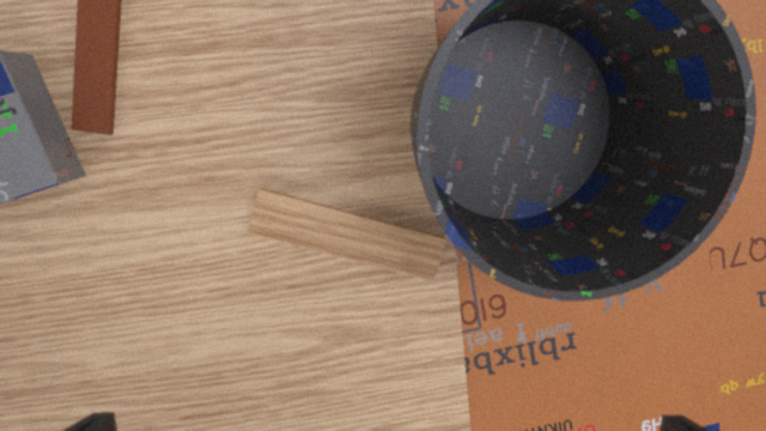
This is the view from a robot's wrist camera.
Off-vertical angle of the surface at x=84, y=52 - 90°
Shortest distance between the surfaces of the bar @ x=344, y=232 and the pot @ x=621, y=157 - 14 millimetres
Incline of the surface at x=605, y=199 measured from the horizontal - 83°
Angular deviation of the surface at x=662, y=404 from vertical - 90°
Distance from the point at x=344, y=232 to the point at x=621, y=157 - 138 millimetres
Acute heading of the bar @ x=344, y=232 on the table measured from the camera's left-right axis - 16°
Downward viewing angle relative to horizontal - 77°
